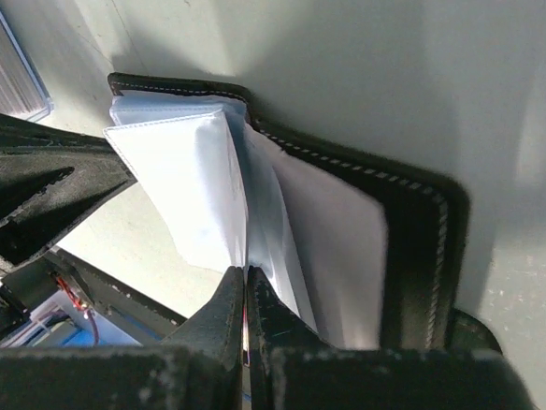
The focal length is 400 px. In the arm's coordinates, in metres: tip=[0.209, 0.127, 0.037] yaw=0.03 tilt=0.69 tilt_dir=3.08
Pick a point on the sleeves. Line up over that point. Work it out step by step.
Sleeves: pixel (194, 187)
Going straight down, the gripper lands at: (280, 239)
Gap right in the image ~ -0.039 m
Gap up in the image ~ 0.011 m
Image right, in the arm's axes = (cos(yaw), sin(yaw)) = (cos(0.03), sin(0.03)) = (1.000, 0.030)
Image up, in the arm's axes = (-sin(yaw), cos(yaw)) = (-0.030, 1.000)
Move = gap right * image right + gap up * image up = -0.039 * (1.000, 0.030) + 0.011 * (-0.030, 1.000) = (-0.039, 0.010) m
Target = tip + move = (0.209, 0.127) + (-0.039, 0.010) = (0.170, 0.137) m
Length of the move = sqrt((-0.039)**2 + 0.010**2) = 0.040 m
Lined up to begin with (within 0.02 m)? 0.040 >= 0.02, so no
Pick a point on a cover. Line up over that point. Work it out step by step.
Cover: pixel (419, 243)
Going straight down, the gripper lands at: (280, 239)
Gap right in the image ~ 0.047 m
Gap up in the image ~ 0.028 m
Image right, in the arm's axes = (cos(yaw), sin(yaw)) = (cos(0.03), sin(0.03)) = (1.000, 0.030)
Image up, in the arm's axes = (-sin(yaw), cos(yaw)) = (-0.030, 1.000)
Move = gap right * image right + gap up * image up = 0.047 * (1.000, 0.030) + 0.028 * (-0.030, 1.000) = (0.046, 0.029) m
Target = tip + move = (0.209, 0.127) + (0.046, 0.029) = (0.255, 0.156) m
Length of the move = sqrt(0.046**2 + 0.029**2) = 0.054 m
Lined up to begin with (within 0.02 m)? 0.054 >= 0.02, so no
